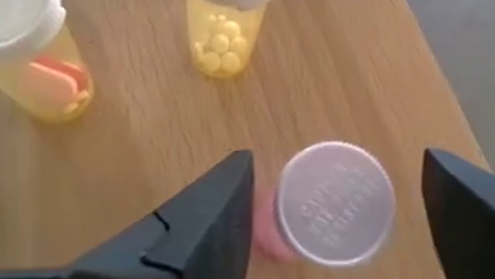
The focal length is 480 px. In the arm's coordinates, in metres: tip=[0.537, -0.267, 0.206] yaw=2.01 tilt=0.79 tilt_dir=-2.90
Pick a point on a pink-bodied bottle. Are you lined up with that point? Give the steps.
Pink-bodied bottle: at (327, 208)
Spot straight below the gripper: (347, 167)
Gap right in the image ≈ -0.006 m
Gap up in the image ≈ -0.010 m
Image right, in the arm's axes = (cos(yaw), sin(yaw)) = (cos(2.01), sin(2.01)) = (-0.425, 0.905)
Image up, in the arm's axes = (-sin(yaw), cos(yaw)) = (-0.905, -0.425)
Move = gap right × image right + gap up × image up = -0.006 × (-0.425, 0.905) + (-0.010) × (-0.905, -0.425) = (0.012, -0.001) m
New position = tip + move = (0.537, -0.267) + (0.012, -0.001) = (0.549, -0.268) m
Length of the move = √(0.012² + (-0.001)²) = 0.012 m
Lined up (within 0.02 m)? 0.012 < 0.02, so yes
